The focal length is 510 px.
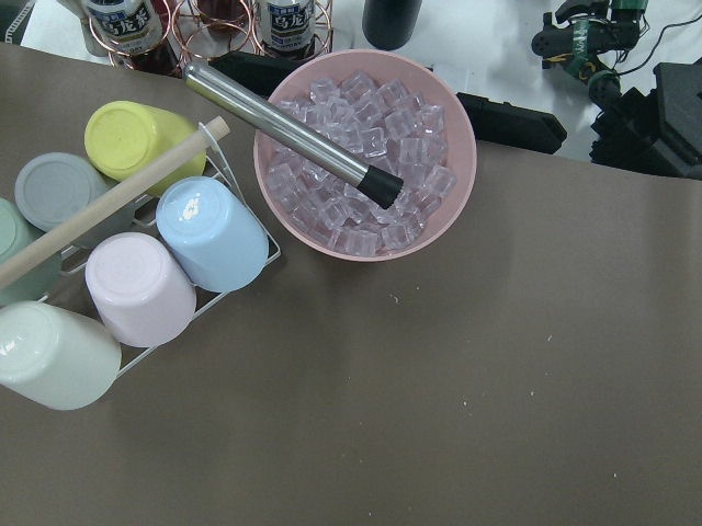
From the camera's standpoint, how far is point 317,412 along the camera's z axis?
49.9 cm

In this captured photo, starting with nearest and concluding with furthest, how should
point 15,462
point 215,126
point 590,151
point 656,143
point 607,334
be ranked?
point 215,126 < point 15,462 < point 607,334 < point 656,143 < point 590,151

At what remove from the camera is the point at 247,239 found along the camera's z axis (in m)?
0.398

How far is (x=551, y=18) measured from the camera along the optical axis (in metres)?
0.664

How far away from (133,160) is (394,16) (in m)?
0.408

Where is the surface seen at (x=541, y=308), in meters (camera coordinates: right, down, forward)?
(0.199, 0.045, 0.535)

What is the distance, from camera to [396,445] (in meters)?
0.499

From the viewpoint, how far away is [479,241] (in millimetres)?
545

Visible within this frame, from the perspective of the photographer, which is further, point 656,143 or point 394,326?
point 656,143

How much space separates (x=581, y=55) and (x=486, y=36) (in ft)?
0.460

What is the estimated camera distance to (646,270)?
21.69 inches

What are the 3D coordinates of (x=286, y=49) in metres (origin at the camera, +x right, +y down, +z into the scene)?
(-0.072, -0.240, 0.566)

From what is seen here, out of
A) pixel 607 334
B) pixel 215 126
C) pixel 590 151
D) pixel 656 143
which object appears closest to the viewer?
pixel 215 126

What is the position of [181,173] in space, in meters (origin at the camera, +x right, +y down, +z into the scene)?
(-0.138, -0.075, 0.415)

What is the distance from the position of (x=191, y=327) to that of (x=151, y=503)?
16.6 cm

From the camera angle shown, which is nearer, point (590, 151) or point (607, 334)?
point (607, 334)

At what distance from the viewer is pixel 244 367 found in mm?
503

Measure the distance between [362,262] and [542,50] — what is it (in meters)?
0.375

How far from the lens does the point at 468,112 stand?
531 mm

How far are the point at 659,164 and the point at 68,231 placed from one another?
597 mm

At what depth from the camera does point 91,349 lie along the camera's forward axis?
1.244 feet

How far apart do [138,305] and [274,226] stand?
0.665ft

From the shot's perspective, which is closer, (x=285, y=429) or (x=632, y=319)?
(x=285, y=429)
